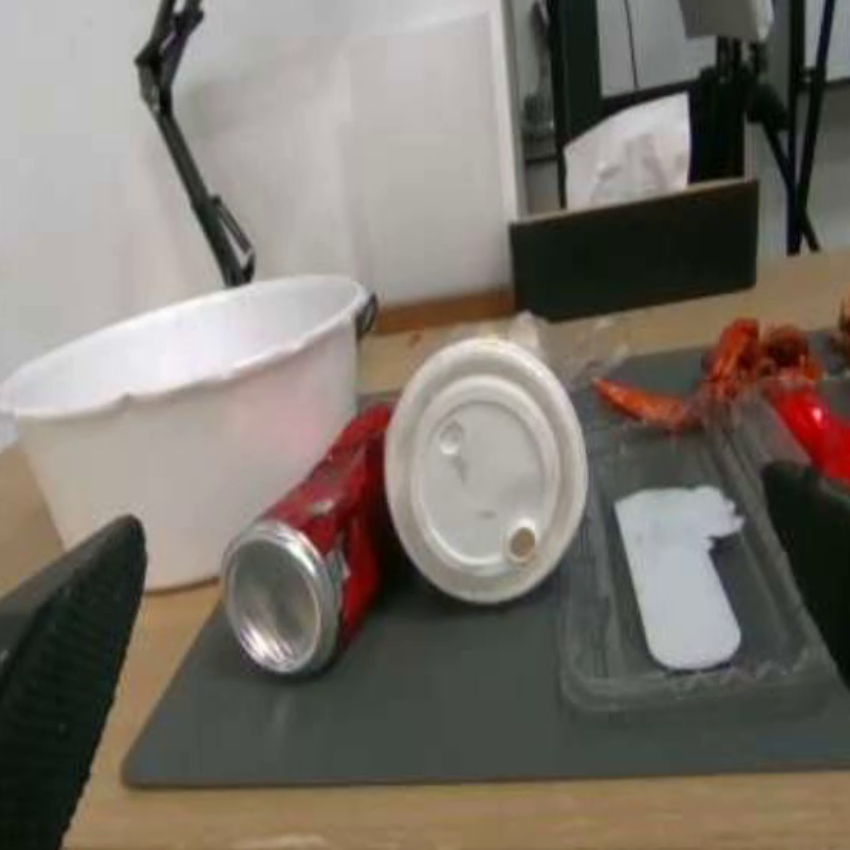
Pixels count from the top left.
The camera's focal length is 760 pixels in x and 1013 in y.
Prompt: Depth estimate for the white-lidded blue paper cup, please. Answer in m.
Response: ~0.330m

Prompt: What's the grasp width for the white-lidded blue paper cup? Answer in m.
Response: ~0.089m

